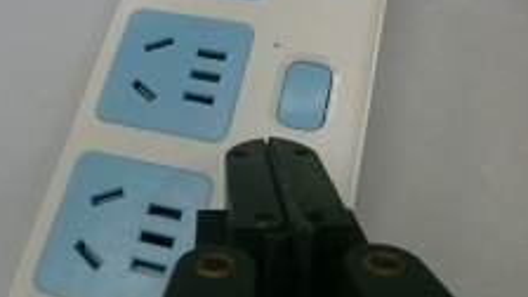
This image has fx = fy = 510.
**Question:** For the blue switch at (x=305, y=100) to reach the power strip, which vertical direction in the image does it need to move?
(1) down
(2) up
**Answer:** 2

**Question:** Compared with 2.1 centimeters, is the blue switch wider?
(1) No
(2) Yes
**Answer:** 1

